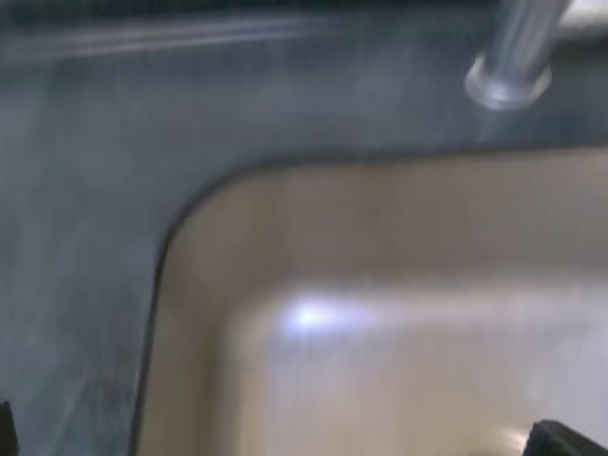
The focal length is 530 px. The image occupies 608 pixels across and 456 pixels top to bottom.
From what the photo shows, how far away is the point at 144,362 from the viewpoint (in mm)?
249

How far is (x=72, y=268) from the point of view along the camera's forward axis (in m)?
0.281

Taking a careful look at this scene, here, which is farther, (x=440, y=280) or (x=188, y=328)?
(x=440, y=280)

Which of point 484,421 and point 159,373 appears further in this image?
point 484,421

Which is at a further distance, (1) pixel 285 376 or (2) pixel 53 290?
(1) pixel 285 376

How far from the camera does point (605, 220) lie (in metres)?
0.381

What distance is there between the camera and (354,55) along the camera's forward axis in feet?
1.207

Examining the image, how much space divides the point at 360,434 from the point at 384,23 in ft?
0.993

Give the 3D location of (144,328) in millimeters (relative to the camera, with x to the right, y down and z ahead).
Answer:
(-80, 51, 257)

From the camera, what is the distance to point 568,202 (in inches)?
14.30

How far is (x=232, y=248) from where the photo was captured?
0.348 m

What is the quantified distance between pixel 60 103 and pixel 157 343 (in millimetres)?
195

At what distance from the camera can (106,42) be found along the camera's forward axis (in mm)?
386

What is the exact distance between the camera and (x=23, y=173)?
323 mm

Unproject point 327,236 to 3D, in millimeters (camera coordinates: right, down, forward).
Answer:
(16, 6, 372)

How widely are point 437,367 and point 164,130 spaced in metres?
0.276

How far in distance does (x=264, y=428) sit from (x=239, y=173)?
0.204m
